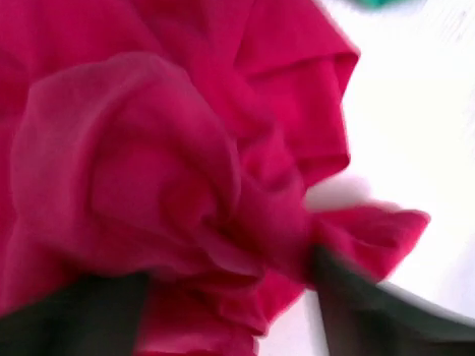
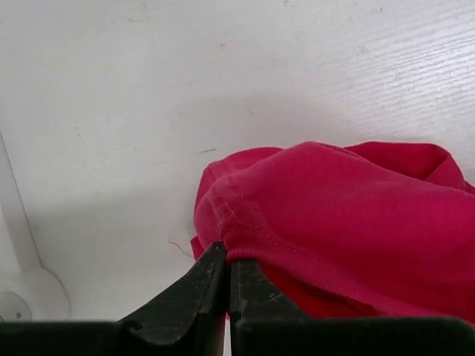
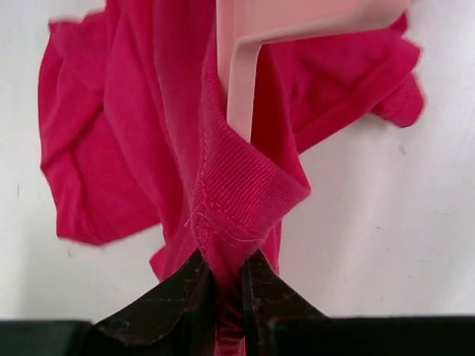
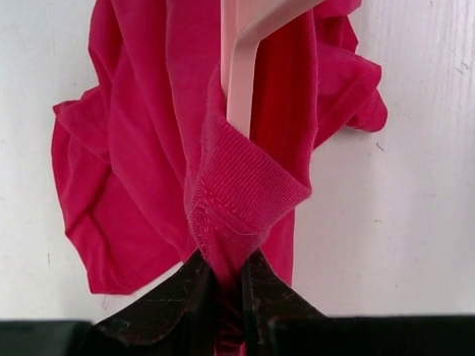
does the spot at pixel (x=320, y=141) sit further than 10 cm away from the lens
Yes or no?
yes

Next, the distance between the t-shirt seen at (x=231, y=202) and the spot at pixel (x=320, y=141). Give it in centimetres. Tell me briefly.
About 18.0 cm apart.

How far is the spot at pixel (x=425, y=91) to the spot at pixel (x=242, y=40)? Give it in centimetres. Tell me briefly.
They're about 21.3 cm apart.

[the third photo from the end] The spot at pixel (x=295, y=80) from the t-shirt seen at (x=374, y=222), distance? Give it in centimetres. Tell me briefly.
About 10.5 cm.

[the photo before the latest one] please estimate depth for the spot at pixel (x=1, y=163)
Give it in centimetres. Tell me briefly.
About 32.7 cm.

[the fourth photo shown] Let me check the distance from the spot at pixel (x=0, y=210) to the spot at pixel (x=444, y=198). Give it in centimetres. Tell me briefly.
Looks like 37.1 cm.

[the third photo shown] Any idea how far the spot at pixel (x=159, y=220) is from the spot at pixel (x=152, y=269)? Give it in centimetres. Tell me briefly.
About 4.2 cm, straight-line.

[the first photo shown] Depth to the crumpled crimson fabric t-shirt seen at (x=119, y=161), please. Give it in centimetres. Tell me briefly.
10.7 cm, roughly.

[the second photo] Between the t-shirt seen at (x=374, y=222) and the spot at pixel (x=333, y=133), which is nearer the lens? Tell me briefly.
That would be the t-shirt seen at (x=374, y=222).

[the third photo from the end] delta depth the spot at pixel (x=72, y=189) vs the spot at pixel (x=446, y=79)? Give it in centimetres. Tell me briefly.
It's 6.9 cm deeper.

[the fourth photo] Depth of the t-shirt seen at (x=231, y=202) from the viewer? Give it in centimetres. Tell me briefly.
Its depth is about 11.1 cm.

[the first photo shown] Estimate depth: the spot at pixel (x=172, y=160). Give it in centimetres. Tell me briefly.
Estimated at 11.3 cm.

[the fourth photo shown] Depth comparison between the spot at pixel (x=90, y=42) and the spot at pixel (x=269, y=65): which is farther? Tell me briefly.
The spot at pixel (x=90, y=42) is further away.

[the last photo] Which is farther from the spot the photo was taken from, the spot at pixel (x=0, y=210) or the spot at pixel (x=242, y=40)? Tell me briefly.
The spot at pixel (x=0, y=210) sits farther back.

